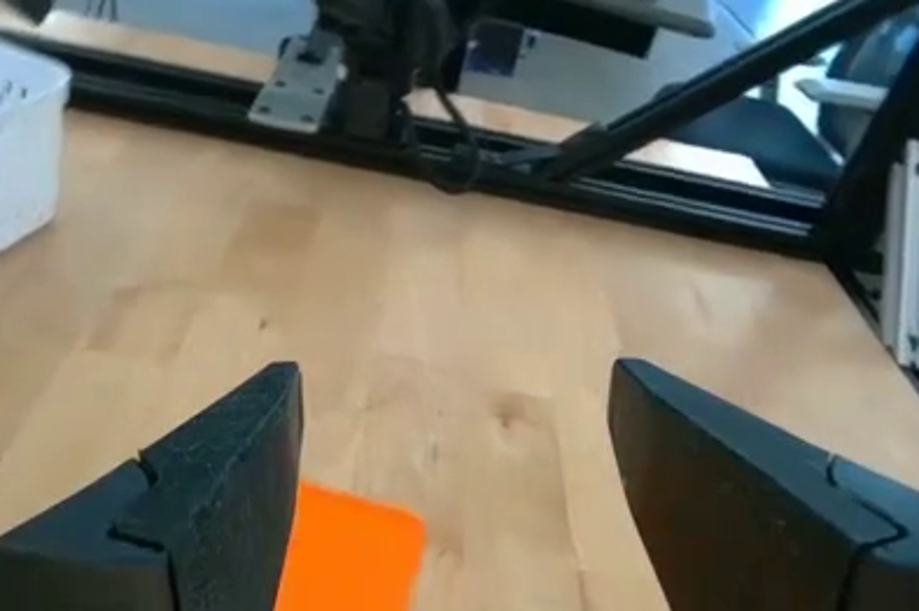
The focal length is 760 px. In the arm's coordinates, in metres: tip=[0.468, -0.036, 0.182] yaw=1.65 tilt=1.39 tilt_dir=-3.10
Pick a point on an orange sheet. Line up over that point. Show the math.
Orange sheet: at (339, 574)
Going straight down, the gripper lands: below the image
Error right in the image ≈ 0.007 m
Error up in the image ≈ 0.096 m
Image right, in the arm's axes = (cos(yaw), sin(yaw)) = (cos(1.65), sin(1.65)) = (-0.079, 0.997)
Image up, in the arm's axes = (-sin(yaw), cos(yaw)) = (-0.997, -0.079)
Move = error right × image right + error up × image up = 0.007 × (-0.079, 0.997) + 0.096 × (-0.997, -0.079) = (-0.096, -0.001) m
New position = tip + move = (0.468, -0.036) + (-0.096, -0.001) = (0.372, -0.037) m
Distance to move = √((-0.096)² + (-0.001)²) = 0.096 m
Lined up to begin with (within 0.02 m)? 0.096 ≥ 0.02, so no
